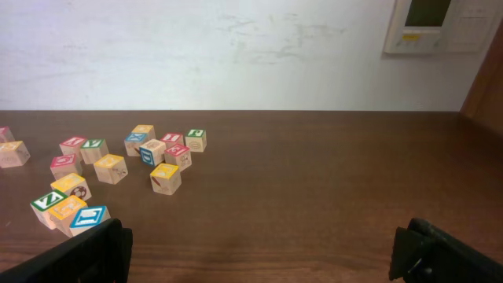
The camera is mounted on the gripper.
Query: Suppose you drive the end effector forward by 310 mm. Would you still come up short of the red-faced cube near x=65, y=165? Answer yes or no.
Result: No.
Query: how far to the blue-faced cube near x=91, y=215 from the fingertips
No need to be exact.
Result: Around 263 mm, I'd say.
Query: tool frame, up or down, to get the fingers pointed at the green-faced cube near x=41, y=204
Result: It's down.
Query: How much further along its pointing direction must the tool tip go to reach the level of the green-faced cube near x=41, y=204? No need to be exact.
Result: 165 mm.
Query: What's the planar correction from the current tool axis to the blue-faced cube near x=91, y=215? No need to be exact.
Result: Go 178 mm to the left and 123 mm down.
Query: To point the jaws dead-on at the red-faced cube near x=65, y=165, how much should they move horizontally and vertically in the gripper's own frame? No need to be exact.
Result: The sideways and vertical offset from the gripper's axis to the red-faced cube near x=65, y=165 is 268 mm to the left and 113 mm down.
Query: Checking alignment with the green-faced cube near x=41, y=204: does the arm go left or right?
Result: Left for the green-faced cube near x=41, y=204.
